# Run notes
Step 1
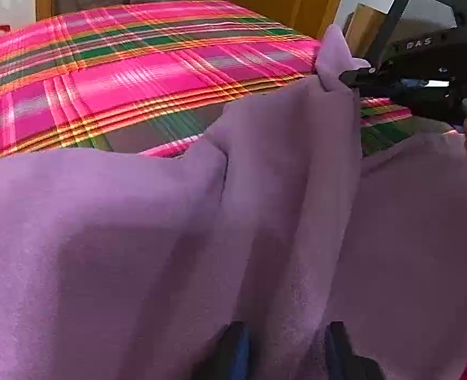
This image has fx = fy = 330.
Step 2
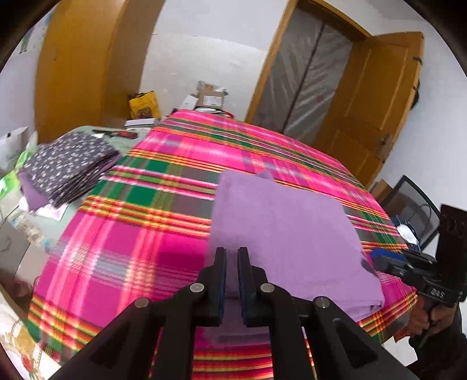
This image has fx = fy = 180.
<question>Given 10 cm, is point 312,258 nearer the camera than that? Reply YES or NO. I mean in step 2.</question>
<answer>NO</answer>
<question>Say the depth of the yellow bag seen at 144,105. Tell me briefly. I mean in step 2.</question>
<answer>111.5 cm from the camera.</answer>
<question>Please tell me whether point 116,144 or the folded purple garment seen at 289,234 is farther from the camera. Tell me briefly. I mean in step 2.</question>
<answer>Point 116,144, by depth.</answer>
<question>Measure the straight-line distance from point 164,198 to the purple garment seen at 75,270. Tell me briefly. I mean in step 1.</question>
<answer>Looks like 4.9 cm.</answer>
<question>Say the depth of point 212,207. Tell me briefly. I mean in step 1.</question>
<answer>Somewhere near 15.3 cm.</answer>
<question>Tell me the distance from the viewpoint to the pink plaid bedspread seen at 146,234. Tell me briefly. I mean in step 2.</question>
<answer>It's roughly 17.1 cm from the lens.</answer>
